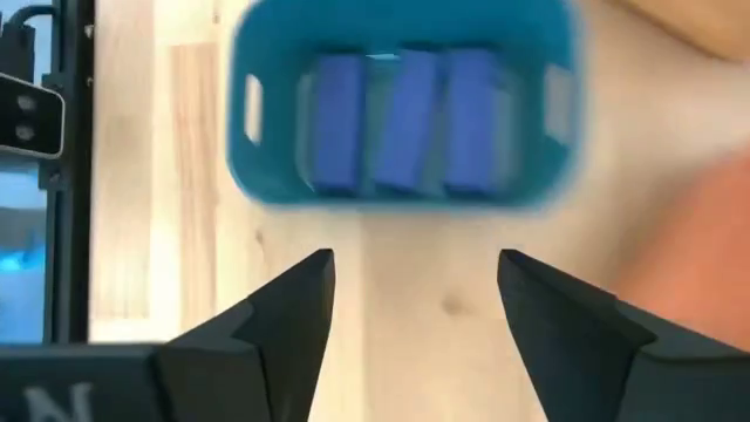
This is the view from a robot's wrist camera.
<question>Fingertips to the purple block at (404, 142), what's the distance? Roughly is fine.</question>
<answer>Around 111 mm</answer>
<question>aligned with the blue tray at (290, 28) within 50 mm?</question>
<answer>No</answer>
<question>Tell me whether the jaws would still fall short of the blue tray at (290, 28) once pushed 210 mm along their axis.</question>
<answer>No</answer>
